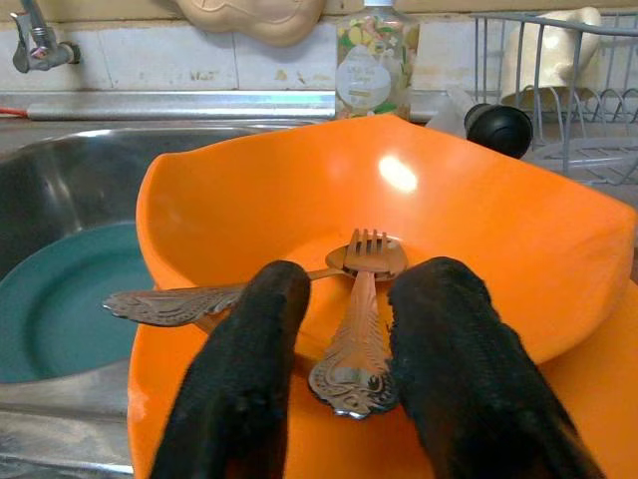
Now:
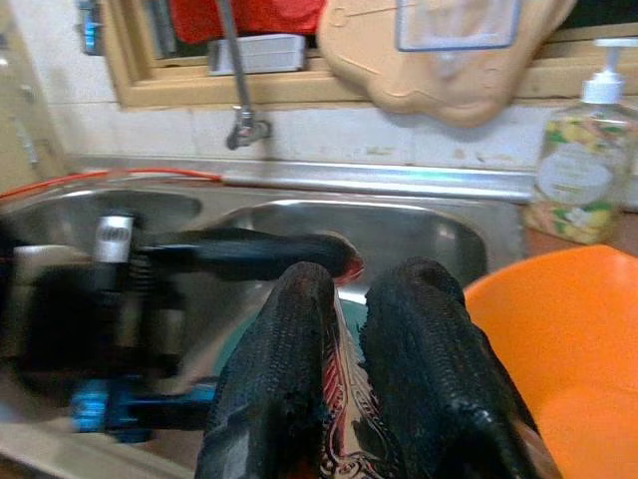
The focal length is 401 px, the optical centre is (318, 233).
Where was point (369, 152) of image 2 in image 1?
[192, 77]
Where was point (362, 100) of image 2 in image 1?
[175, 17]
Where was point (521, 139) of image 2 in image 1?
[335, 57]
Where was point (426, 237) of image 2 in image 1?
hidden
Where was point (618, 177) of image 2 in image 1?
[397, 78]
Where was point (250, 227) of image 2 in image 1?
[56, 163]
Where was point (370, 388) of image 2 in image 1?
on the gripper
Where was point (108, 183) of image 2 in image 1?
out of view
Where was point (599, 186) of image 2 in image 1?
[383, 87]
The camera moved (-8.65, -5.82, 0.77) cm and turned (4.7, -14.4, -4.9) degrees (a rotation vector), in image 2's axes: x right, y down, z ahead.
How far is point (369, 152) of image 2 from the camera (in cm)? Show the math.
In image 1: (192, 77)
Lens distortion: small
With the camera's turn undone = (192, 77) rotated by (-4.7, 14.4, 4.9) degrees = (310, 114)
Disparity in x = 310 − 369 = -59 px
Pixels from centre = 310 − 318 = -8 px
Depth = (focal length × move right − pixels from centre × move ahead) / disparity = (401 × (-8.65) − (-8) × 0.77) / (-59) = (-3468.65 − (-6.16)) / (-59) = -3462.49 / (-59) = 58.7 cm
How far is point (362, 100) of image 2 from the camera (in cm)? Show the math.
In image 1: (175, 17)
Lens distortion: small
With the camera's turn undone = (175, 17) rotated by (-4.7, 14.4, 4.9) degrees = (300, 61)
Disparity in x = 300 − 362 = -62 px
Pixels from centre = 300 − 318 = -18 px
Depth = (focal length × move right − pixels from centre × move ahead) / disparity = (401 × (-8.65) − (-18) × 0.77) / (-62) = (-3468.65 − (-13.86)) / (-62) = -3454.79 / (-62) = 55.7 cm
